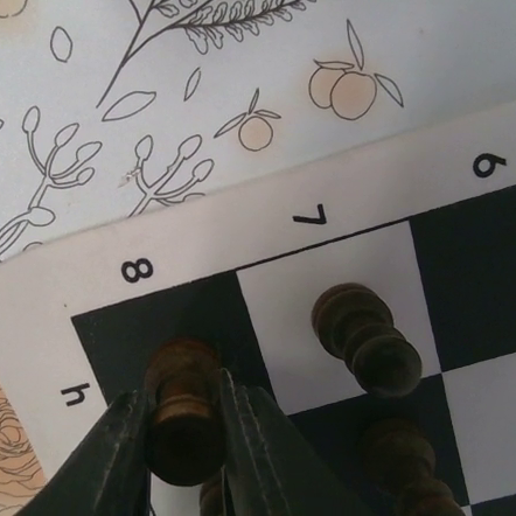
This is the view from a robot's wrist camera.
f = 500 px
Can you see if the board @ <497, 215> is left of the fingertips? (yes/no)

No.

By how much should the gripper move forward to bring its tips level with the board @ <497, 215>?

25 millimetres.

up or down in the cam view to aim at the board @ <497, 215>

Up.

